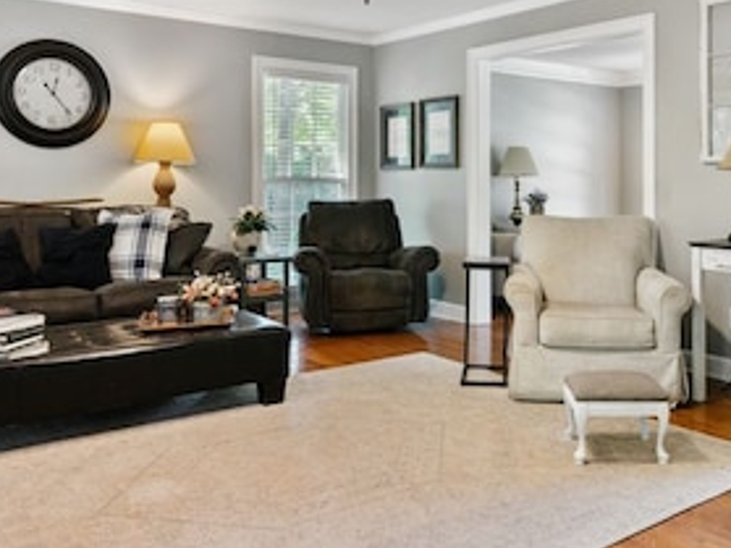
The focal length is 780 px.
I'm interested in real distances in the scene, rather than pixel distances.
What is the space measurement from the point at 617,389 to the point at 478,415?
88 cm

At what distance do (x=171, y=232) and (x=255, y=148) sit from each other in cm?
135

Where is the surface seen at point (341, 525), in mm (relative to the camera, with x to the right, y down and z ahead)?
(-59, 838, 2828)

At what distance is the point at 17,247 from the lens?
510 cm

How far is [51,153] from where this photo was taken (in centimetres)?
585

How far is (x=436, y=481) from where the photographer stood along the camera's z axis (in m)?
3.17

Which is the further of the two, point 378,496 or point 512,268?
point 512,268

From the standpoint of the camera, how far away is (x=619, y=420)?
3.83 meters

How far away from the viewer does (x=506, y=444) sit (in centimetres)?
352

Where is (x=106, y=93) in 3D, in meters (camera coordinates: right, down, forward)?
(-1.89, -1.37, 5.93)

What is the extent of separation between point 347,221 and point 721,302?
3.04 m

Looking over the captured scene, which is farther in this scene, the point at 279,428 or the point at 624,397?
the point at 279,428

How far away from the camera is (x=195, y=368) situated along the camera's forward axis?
403 cm

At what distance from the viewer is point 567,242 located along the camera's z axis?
4.51 m

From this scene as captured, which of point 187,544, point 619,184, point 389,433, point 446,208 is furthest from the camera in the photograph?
point 619,184

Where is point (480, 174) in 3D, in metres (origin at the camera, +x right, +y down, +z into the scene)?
(0.95, -0.82, 6.20)

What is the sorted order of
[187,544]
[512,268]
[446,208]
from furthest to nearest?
[446,208], [512,268], [187,544]

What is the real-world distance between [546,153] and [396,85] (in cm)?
237

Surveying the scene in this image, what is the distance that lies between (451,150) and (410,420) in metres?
3.02

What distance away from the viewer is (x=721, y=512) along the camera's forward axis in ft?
9.16

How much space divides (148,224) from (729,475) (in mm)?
3938

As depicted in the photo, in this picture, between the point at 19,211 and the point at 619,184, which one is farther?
the point at 619,184

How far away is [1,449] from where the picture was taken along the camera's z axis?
148 inches
